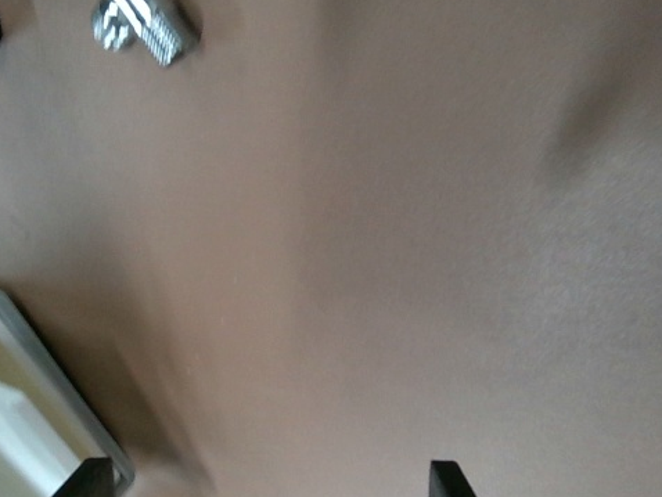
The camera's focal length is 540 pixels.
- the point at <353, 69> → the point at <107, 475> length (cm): 16
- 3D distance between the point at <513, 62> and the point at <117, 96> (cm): 19
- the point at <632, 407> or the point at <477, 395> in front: point at <632, 407>
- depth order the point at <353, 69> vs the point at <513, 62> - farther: point at <353, 69>
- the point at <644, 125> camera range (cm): 17
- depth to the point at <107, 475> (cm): 14
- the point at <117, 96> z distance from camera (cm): 27
